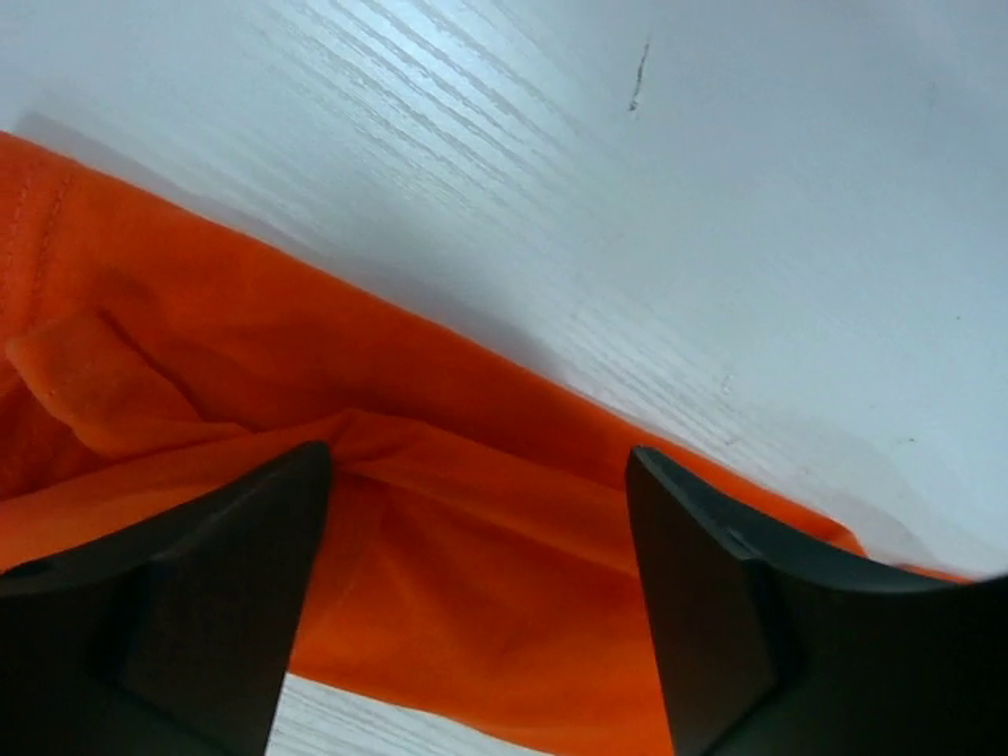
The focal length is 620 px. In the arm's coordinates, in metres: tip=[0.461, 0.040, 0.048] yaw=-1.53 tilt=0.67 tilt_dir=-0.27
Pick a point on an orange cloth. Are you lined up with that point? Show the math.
Orange cloth: at (177, 353)
Going straight down, the gripper lands at: (466, 441)
Error right in the picture ≈ -0.068 m
Error up in the picture ≈ 0.025 m
Picture right, in the arm's axes = (cos(yaw), sin(yaw)) = (cos(-1.53), sin(-1.53)) = (0.041, -0.999)
Picture up, in the arm's axes = (-sin(yaw), cos(yaw)) = (0.999, 0.041)
Move = error right · picture right + error up · picture up = -0.068 · (0.041, -0.999) + 0.025 · (0.999, 0.041) = (0.022, 0.069) m
Target = tip + move = (0.461, 0.040) + (0.022, 0.069) = (0.483, 0.109) m
Length of the move = √(0.022² + 0.069²) = 0.072 m
Lined up (within 0.02 m)? 0.072 ≥ 0.02, so no
